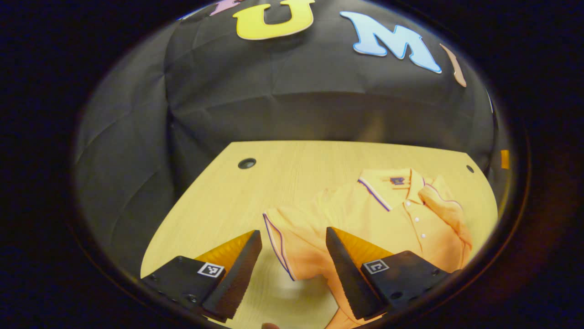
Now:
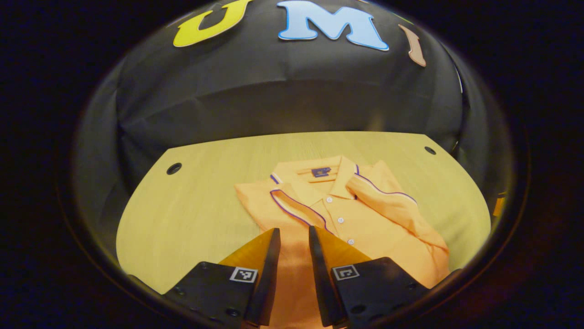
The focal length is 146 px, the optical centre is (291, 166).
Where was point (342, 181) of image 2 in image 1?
[415, 189]
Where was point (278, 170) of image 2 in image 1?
[365, 175]
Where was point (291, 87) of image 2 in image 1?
[367, 99]
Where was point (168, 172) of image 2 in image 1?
[239, 166]
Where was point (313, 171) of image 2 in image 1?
[391, 179]
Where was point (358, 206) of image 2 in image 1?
[426, 209]
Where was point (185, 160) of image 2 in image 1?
[259, 156]
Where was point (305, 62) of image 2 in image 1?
[380, 77]
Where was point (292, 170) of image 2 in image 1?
[377, 177]
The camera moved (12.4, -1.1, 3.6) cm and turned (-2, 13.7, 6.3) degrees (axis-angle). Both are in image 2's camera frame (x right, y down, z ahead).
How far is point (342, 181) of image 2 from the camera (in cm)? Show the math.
In image 1: (415, 189)
Lens distortion: too large to triangulate
Depth ≈ 26.5 cm
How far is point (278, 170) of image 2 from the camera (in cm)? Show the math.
In image 1: (365, 175)
Lens distortion: too large to triangulate
Depth ≈ 31.3 cm
